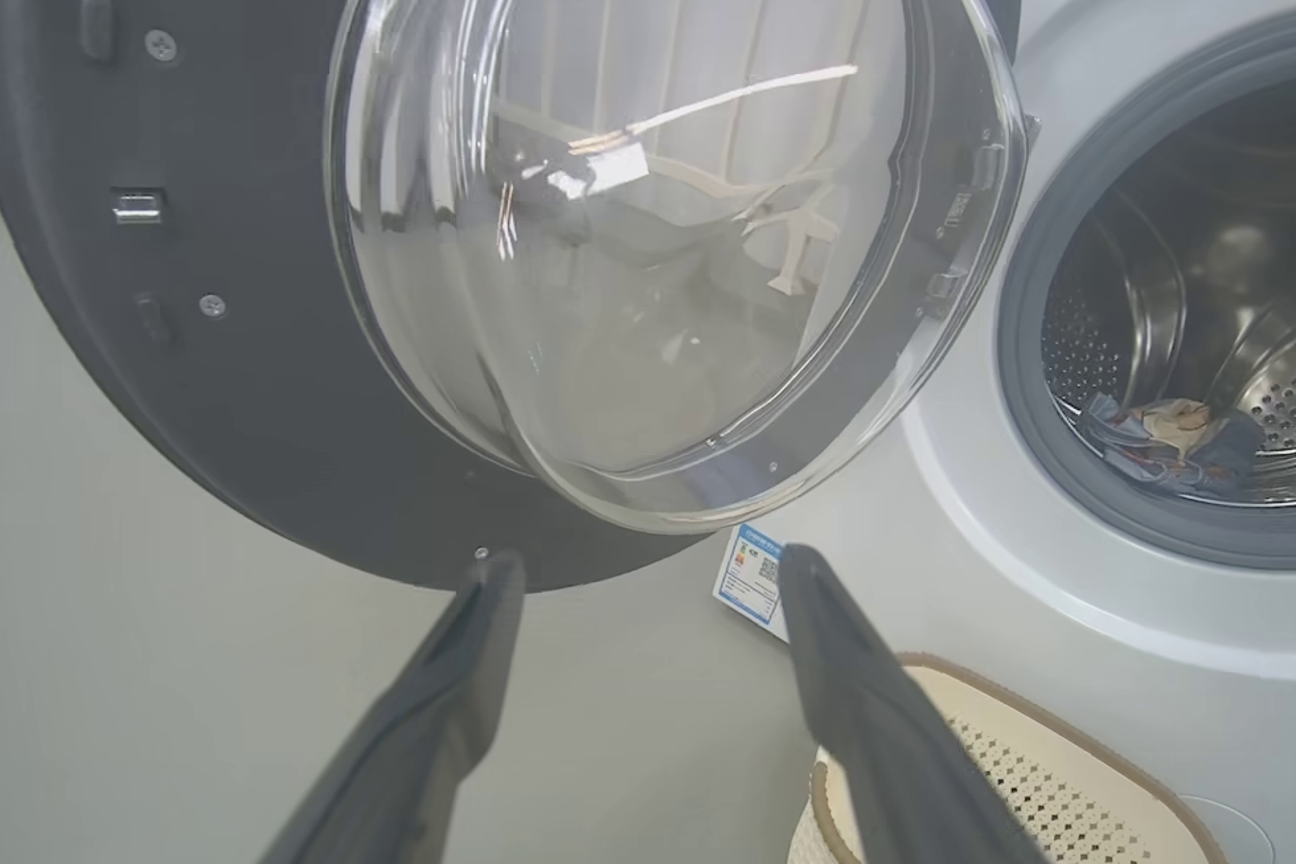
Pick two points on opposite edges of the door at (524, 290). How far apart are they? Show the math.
Physical size: about 35.1 cm
Edge pixels: (37, 290), (983, 290)
Size in pixels = 983 - 37 = 946 px
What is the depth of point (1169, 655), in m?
0.46
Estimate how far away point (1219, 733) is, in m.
0.46
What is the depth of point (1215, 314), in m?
0.62
